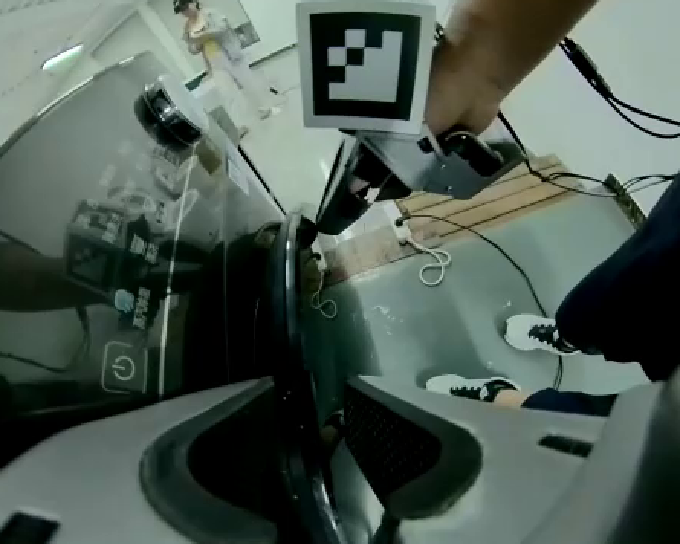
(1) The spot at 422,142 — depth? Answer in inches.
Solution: 4.9
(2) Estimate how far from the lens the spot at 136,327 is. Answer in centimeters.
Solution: 6.9
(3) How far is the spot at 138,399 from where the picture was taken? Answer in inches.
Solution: 2.3
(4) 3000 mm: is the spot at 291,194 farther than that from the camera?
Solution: No.
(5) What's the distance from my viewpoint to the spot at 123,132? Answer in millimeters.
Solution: 83
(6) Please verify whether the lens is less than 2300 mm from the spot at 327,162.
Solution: Yes.
